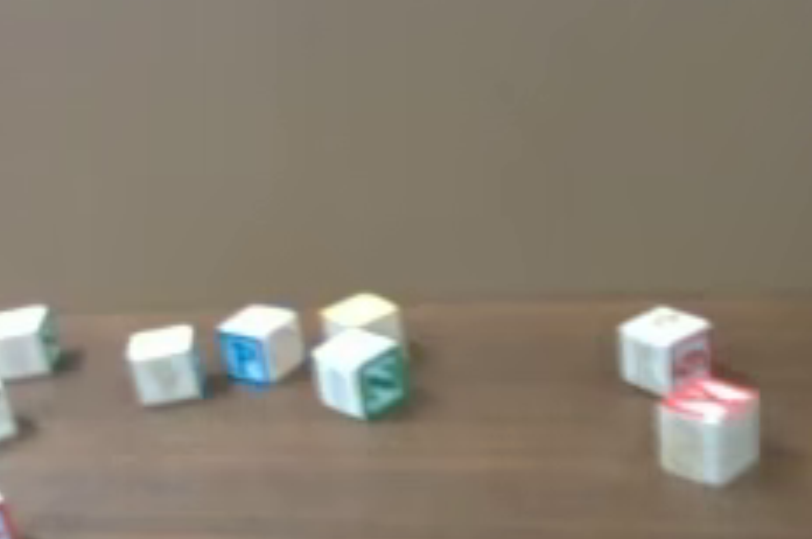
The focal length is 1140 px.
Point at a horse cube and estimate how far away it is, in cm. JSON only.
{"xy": [264, 351], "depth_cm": 57.7}
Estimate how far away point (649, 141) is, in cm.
59.1
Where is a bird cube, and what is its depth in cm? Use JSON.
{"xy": [708, 411], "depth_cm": 44.5}
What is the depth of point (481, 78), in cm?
59.4
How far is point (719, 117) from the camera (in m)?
0.58
